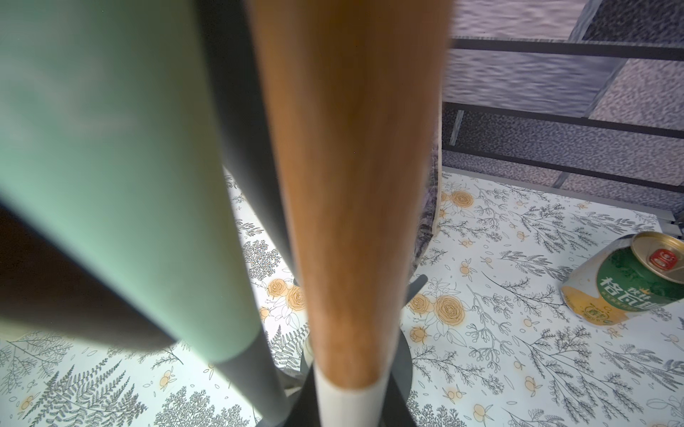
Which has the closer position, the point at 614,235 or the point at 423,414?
the point at 423,414

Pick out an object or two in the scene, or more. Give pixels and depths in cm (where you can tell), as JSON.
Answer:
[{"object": "wood-handled utensil", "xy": [351, 184]}, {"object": "dented green can", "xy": [625, 281], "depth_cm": 25.0}]

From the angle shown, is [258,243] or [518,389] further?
[258,243]

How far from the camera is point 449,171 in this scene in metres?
0.51

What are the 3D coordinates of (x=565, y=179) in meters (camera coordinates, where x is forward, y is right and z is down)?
(0.460, 0.424, -0.065)

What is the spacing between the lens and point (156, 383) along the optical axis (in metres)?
0.31

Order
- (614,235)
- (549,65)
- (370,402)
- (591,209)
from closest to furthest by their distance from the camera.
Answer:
1. (370,402)
2. (549,65)
3. (614,235)
4. (591,209)

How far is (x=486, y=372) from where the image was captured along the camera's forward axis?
28.9cm

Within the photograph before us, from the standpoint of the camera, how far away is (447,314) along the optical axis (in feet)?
1.09

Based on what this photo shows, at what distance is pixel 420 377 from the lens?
29.2cm

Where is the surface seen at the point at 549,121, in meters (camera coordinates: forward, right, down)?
(0.409, 0.349, -0.150)

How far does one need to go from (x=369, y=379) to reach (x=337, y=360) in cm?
1.1

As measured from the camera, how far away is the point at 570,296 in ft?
1.02

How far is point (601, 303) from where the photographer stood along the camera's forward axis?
278mm

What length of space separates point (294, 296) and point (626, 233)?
53.6 centimetres

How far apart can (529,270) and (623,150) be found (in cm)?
25.7

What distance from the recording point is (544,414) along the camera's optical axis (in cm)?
26.3

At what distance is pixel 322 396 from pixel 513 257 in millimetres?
412
